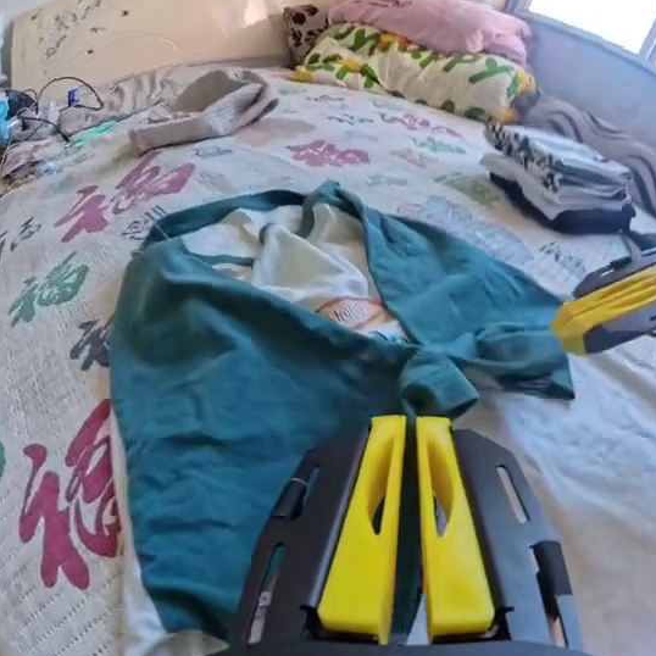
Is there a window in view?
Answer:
Yes, part of a bright window shows at the top right.
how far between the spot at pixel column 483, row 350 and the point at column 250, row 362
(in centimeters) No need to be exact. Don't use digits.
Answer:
Sixteen centimetres
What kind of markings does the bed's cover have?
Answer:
It is printed with large Chinese characters in colours such as dark pink, green and grey.
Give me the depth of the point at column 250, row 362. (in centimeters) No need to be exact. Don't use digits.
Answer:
Twenty-one centimetres
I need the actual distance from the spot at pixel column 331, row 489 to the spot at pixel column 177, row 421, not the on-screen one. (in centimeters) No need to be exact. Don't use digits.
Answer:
Fourteen centimetres
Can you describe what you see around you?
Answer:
I'm looking over a bed with a teal and white garment spread out in front of my yellow and black gripper. Pillows are piled at the far end, with a folded stack of fabric to the right and a crumpled grey cloth towards the back left. Another yellow-tipped gripper reaches in from the right edge.
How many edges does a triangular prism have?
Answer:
Nine edges.
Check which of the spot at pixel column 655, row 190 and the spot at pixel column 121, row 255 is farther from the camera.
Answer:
The spot at pixel column 655, row 190
